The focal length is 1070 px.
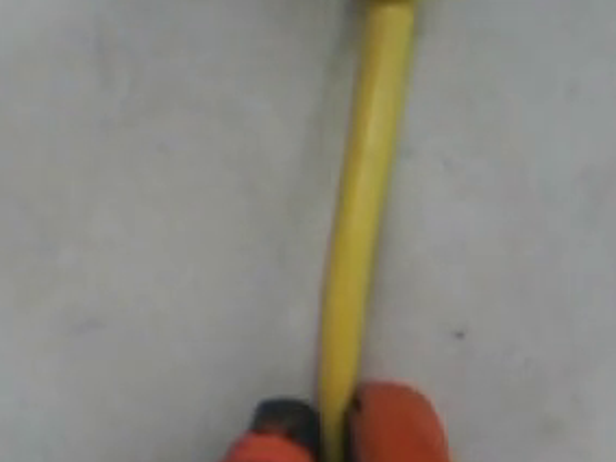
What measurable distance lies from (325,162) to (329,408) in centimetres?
2.9

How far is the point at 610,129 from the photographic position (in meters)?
0.13

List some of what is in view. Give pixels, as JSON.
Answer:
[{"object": "yellow ethernet cable", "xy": [364, 181]}]

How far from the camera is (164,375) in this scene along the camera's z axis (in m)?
0.13

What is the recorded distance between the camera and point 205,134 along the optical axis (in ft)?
0.41

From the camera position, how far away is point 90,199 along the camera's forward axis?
0.13m

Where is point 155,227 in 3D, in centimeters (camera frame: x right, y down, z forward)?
(-1.8, 0.0, 12.8)

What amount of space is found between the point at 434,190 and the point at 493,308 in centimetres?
1.8

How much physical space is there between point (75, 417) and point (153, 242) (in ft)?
0.08

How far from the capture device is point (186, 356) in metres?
0.13

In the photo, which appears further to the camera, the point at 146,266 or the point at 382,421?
the point at 146,266

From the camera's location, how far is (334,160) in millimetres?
129

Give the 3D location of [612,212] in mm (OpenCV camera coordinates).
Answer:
(39, -2, 136)

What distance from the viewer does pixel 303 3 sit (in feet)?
0.41

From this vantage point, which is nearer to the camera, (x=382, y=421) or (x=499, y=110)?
(x=382, y=421)

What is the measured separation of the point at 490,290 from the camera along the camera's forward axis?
0.14 m

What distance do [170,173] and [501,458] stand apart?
0.06 meters
